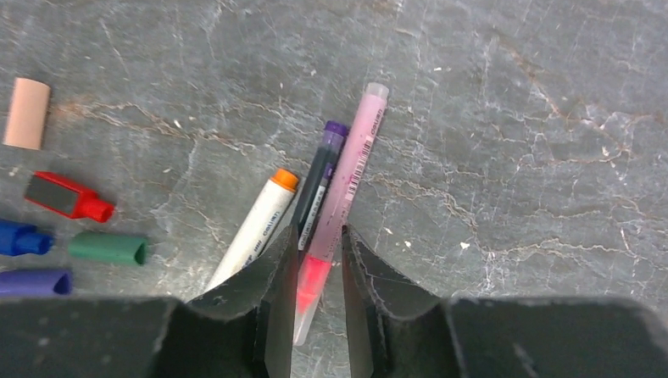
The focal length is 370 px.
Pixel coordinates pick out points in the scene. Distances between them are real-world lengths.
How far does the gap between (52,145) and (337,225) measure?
137 mm

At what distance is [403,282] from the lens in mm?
88

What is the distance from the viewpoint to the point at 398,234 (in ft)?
0.556

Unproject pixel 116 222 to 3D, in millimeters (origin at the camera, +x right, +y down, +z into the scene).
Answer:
(-100, 15, 165)

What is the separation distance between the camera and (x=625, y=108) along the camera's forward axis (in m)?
0.173

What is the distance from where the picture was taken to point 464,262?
17.0cm

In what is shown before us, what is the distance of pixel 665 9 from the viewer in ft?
0.568

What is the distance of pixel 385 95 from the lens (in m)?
0.159

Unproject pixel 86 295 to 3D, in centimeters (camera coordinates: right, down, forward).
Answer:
(-11.5, 4.9, 16.5)

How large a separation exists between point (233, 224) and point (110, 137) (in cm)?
7.0

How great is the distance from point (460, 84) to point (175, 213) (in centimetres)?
14.4

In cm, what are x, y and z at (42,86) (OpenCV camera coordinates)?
(-13.0, -4.6, 15.9)

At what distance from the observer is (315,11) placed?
168 mm

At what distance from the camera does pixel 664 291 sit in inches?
6.81

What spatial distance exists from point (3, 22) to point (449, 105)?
0.209 m

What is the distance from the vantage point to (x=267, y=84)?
0.168 m

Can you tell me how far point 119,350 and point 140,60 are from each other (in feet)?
0.555

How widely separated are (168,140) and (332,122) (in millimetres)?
76
